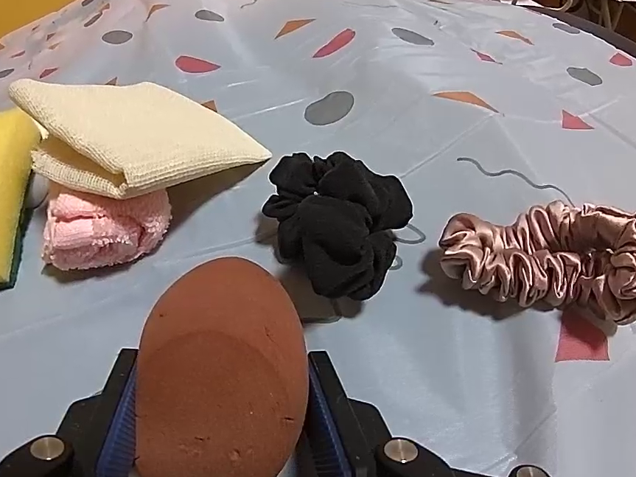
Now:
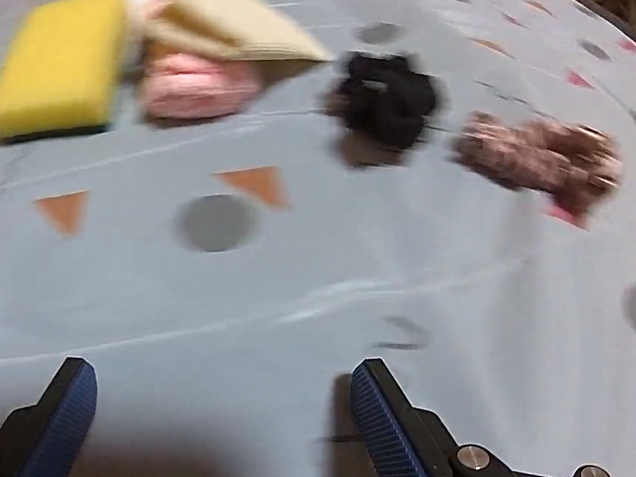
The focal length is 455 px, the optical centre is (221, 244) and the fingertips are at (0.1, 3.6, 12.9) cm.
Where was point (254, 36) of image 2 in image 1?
[150, 160]
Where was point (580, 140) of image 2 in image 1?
[596, 228]
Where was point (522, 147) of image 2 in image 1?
[519, 254]
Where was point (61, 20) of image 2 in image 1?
out of view
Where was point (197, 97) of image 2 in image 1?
[92, 248]
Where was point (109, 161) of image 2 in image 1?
[2, 336]
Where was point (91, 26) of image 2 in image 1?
out of view
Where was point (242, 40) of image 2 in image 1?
[130, 173]
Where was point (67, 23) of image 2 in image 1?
out of view
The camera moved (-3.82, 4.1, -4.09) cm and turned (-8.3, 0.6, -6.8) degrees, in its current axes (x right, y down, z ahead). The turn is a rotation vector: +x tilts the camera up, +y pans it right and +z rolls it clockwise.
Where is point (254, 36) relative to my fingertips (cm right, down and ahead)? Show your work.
Match in image 1: (150, 160)
Lens distortion: noticeable, but triangulation still works here
Corrected for the turn = (150, 160) rotated by (8.3, -0.6, 6.8) degrees = (157, 81)
Disparity in x = 157 − 254 = -97 px
Pixels from centre = 157 − 221 = -64 px
Depth = (focal length × move right − pixels from centre × move ahead) ÷ disparity = (455 × (-3.82) − (-64) × (-4.09)) ÷ (-97) = (-1738.1 − 261.76) ÷ (-97) = -1999.86 ÷ (-97) = 20.6 cm
Right of the camera ≈ 1.6 cm
Down from the camera ≈ -10.2 cm
Offset = (right, down, depth) − fingertips = (1.6, -10.2, 20.6) − (0.1, 3.6, 12.9) = (1.5, -13.8, 7.7) cm
Between the fingers? no
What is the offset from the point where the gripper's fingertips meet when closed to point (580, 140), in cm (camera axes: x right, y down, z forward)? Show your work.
Match in image 1: (596, 228)
Lens distortion: too large to triangulate
Estimated depth ≈ 14.8 cm
Right of the camera ≈ 15.6 cm
Down from the camera ≈ -4.5 cm
Offset = (right, down, depth) − fingertips = (15.6, -4.5, 14.8) − (0.1, 3.6, 12.9) = (15.5, -8.1, 1.9) cm
Between the fingers? no
